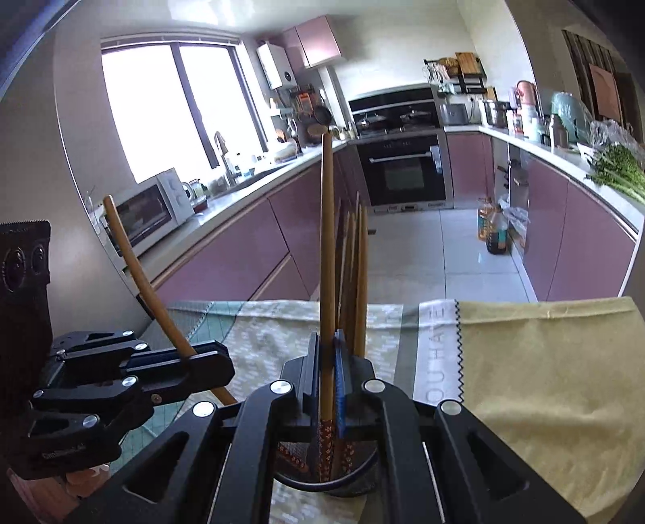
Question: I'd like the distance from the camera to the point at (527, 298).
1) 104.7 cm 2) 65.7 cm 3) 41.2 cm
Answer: 1)

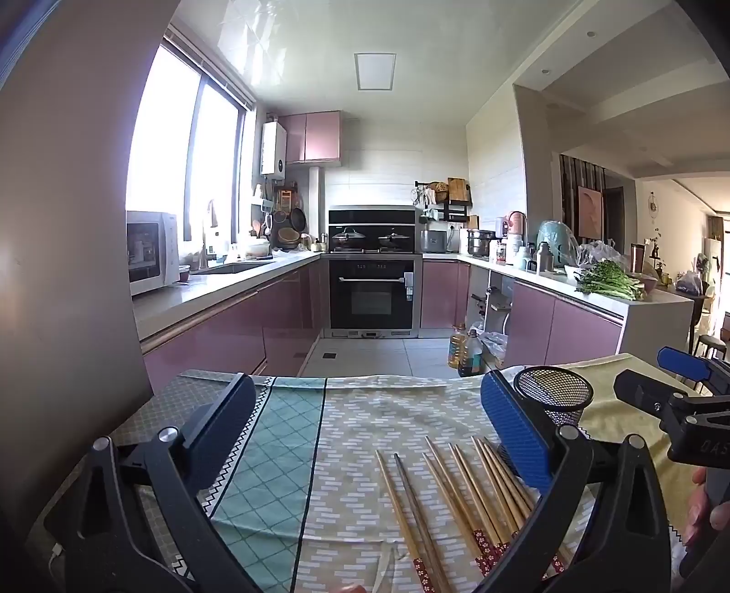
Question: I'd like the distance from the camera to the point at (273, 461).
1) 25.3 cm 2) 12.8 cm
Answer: 1)

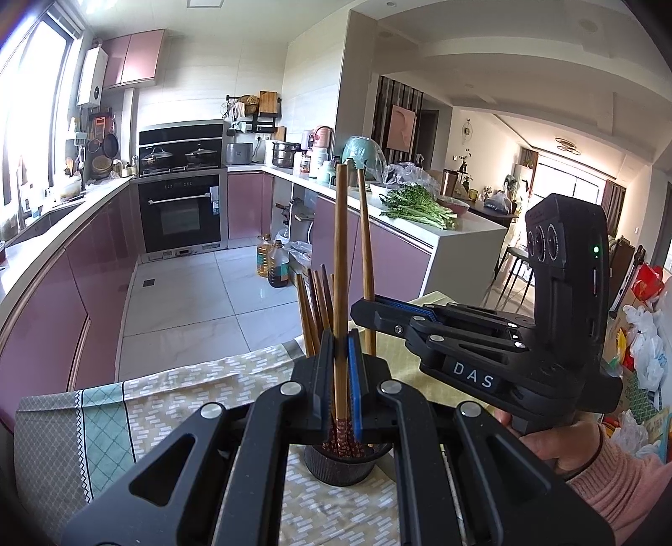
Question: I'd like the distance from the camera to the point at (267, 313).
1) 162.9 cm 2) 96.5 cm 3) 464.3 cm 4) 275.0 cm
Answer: 1)

